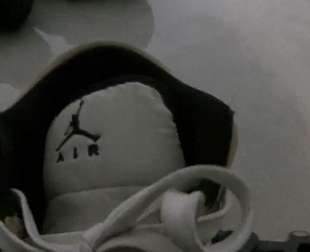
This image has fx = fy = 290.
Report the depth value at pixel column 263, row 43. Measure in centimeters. 30.6 centimeters
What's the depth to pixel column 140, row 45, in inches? 11.6 inches
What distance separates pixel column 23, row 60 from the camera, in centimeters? 28.3 centimeters
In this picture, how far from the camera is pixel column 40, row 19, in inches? 13.9 inches
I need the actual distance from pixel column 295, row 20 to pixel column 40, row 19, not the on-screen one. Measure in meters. 0.357 meters
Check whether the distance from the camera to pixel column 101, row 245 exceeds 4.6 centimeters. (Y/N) Y
